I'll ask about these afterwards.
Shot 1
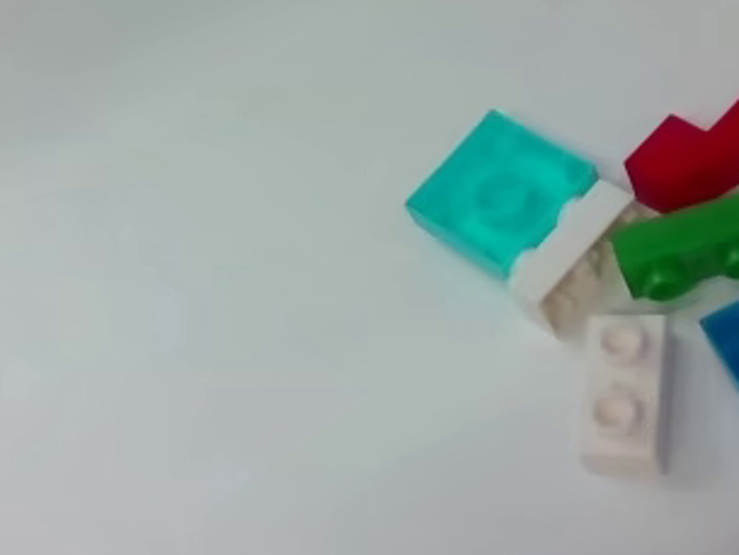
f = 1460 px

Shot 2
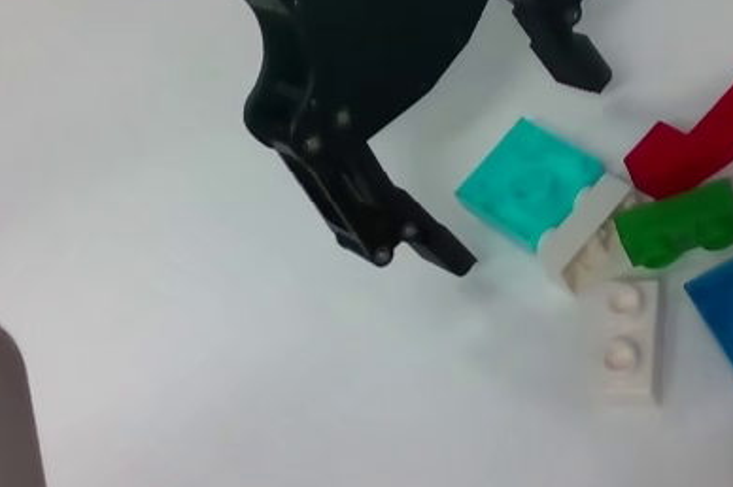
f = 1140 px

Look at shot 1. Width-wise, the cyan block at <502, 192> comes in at 1.3 inches.
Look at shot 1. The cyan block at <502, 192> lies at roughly 13.2 inches from the camera.
